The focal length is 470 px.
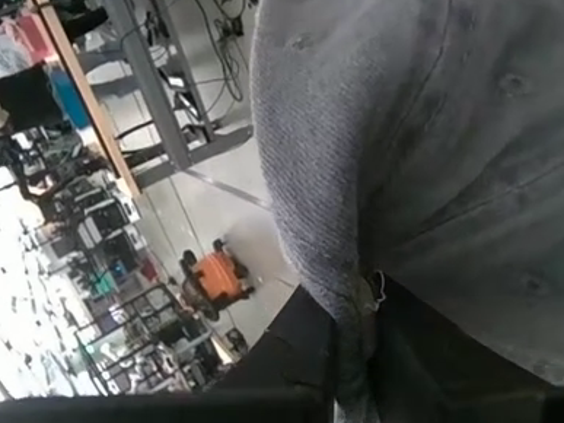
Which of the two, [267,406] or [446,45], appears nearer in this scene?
[267,406]

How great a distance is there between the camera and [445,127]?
0.102 meters

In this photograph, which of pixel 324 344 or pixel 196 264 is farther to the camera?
pixel 196 264

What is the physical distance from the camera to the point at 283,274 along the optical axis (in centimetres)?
351.8

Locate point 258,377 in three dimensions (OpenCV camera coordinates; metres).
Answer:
(-0.003, 0.021, 0.061)

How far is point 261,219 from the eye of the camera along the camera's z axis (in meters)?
3.377

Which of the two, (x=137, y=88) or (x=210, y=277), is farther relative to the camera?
(x=210, y=277)

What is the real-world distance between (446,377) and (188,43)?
2821mm

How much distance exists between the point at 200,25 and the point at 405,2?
279.8 cm

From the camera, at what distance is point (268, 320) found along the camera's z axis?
4.349 meters

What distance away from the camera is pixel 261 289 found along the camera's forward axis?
13.485 feet

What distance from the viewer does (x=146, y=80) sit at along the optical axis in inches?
95.71

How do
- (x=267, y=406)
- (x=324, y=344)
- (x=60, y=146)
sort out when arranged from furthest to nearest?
(x=60, y=146) > (x=324, y=344) > (x=267, y=406)

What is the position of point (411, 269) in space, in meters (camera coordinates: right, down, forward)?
(0.030, 0.013, 0.107)

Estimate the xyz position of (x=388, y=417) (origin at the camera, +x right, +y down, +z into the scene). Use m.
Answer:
(0.018, 0.035, 0.080)

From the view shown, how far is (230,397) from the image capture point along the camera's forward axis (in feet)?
0.119

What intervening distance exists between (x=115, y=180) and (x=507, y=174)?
8.816 feet

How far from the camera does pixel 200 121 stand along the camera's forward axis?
108.29 inches

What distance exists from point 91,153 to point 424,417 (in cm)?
277.2

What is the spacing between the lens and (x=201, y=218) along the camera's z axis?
4565 mm

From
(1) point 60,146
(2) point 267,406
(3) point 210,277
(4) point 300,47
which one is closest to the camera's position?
(2) point 267,406

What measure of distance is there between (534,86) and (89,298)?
5080mm

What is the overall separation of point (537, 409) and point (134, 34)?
2617 millimetres
